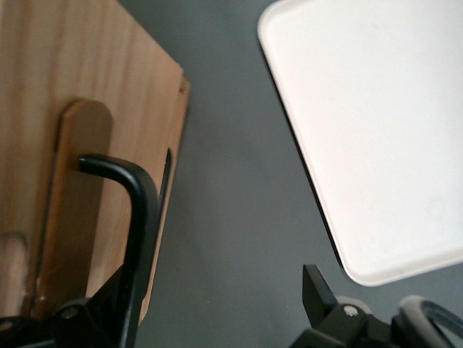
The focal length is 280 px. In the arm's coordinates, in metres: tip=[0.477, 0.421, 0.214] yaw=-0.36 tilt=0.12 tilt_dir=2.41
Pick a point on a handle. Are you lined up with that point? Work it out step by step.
Handle: at (138, 218)
Going straight down, the gripper lands at: (247, 197)
Error right in the picture ≈ -0.022 m
Error up in the picture ≈ 0.041 m (as if seen from straight overhead; perspective puts the point's pixel below the landing spot)
Picture right, in the arm's axes = (cos(yaw), sin(yaw)) = (cos(-0.36), sin(-0.36)) = (0.936, -0.352)
Picture up, in the arm's axes = (-sin(yaw), cos(yaw)) = (0.352, 0.936)
Move = error right * picture right + error up * picture up = -0.022 * (0.936, -0.352) + 0.041 * (0.352, 0.936) = (-0.006, 0.046) m
Target = tip + move = (0.477, 0.421) + (-0.006, 0.046) = (0.471, 0.467) m
Length of the move = sqrt((-0.006)^2 + 0.046^2) = 0.046 m
Lined up (within 0.02 m)? 0.046 >= 0.02, so no
